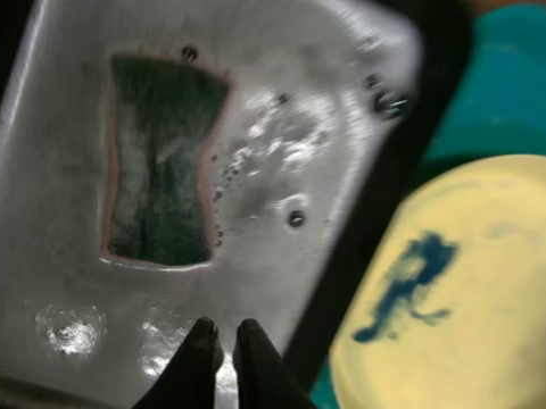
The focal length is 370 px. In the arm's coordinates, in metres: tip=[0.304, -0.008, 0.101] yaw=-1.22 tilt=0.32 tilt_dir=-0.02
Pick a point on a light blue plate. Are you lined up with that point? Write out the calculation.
Light blue plate: pixel (518, 113)
Going straight down, the gripper lands at: (206, 253)
Error right in the image ≈ 0.171 m
Error up in the image ≈ 0.069 m
Image right, in the arm's axes = (cos(yaw), sin(yaw)) = (cos(-1.22), sin(-1.22)) = (0.344, -0.939)
Image up, in the arm's axes = (-sin(yaw), cos(yaw)) = (0.939, 0.344)
Move = error right · image right + error up · image up = 0.171 · (0.344, -0.939) + 0.069 · (0.939, 0.344) = (0.124, -0.137) m
Target = tip + move = (0.304, -0.008) + (0.124, -0.137) = (0.428, -0.145) m
Distance to move = √(0.124² + (-0.137)²) = 0.185 m
Lined up (within 0.02 m)? 0.185 ≥ 0.02, so no
